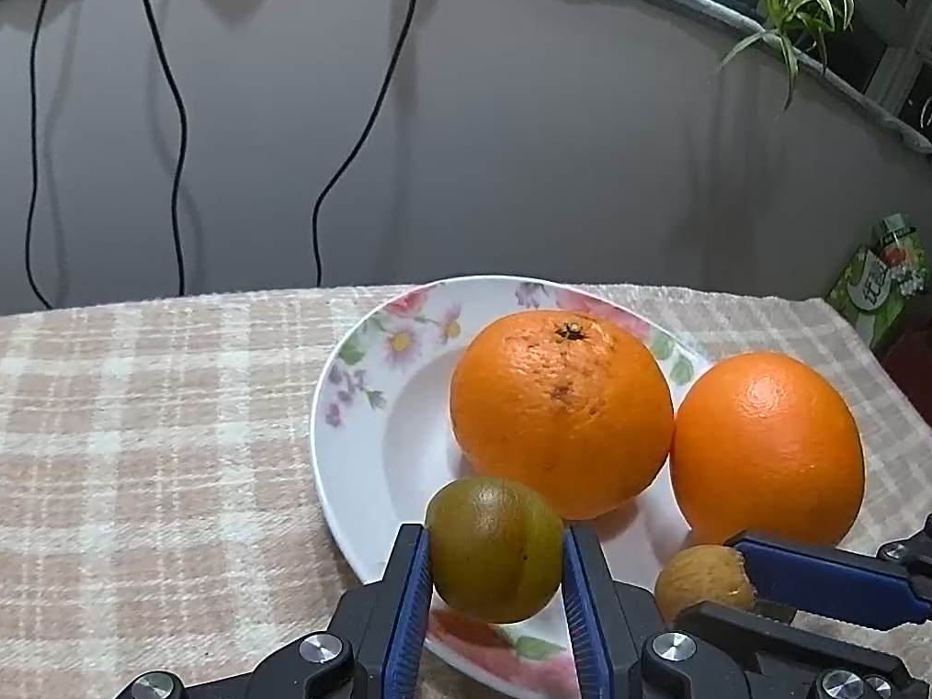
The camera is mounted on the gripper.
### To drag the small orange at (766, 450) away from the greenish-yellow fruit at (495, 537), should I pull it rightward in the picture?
Yes

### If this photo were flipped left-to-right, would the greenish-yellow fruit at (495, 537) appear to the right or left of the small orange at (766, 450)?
Right

